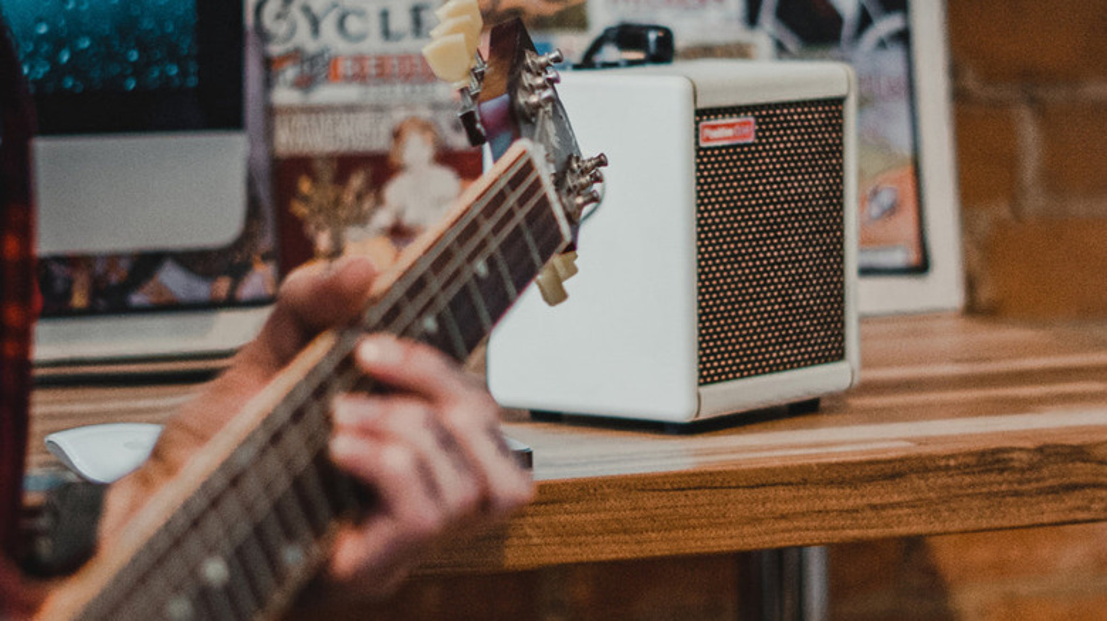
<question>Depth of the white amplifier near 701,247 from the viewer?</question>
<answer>around 884 millimeters</answer>
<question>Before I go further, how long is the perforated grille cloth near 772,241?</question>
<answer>around 130 millimeters</answer>
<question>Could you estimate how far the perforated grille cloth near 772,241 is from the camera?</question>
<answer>around 912 millimeters</answer>
